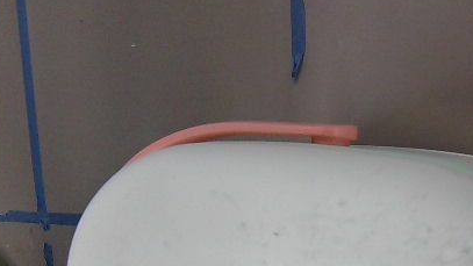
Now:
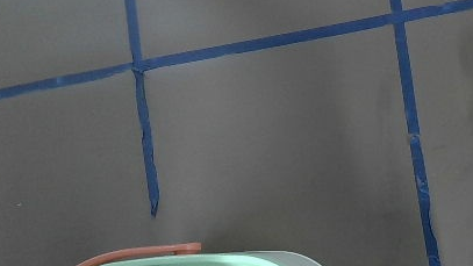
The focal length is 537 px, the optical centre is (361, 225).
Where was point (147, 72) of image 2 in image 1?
out of view
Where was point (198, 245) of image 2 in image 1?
[351, 131]
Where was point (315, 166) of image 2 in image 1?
out of view
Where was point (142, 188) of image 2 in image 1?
[283, 36]
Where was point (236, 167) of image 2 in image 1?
[421, 15]
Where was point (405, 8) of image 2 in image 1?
out of view
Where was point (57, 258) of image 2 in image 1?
[172, 121]
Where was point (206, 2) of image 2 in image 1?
out of view
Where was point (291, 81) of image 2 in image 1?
out of view
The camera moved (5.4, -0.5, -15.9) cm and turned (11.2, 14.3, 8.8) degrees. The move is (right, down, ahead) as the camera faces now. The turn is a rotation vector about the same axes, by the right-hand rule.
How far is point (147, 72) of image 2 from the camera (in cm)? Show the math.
In image 1: out of view, so can't triangulate
Estimated depth ≈ 49.8 cm
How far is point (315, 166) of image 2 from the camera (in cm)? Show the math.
In image 1: out of view, so can't triangulate
Estimated depth ≈ 48.3 cm
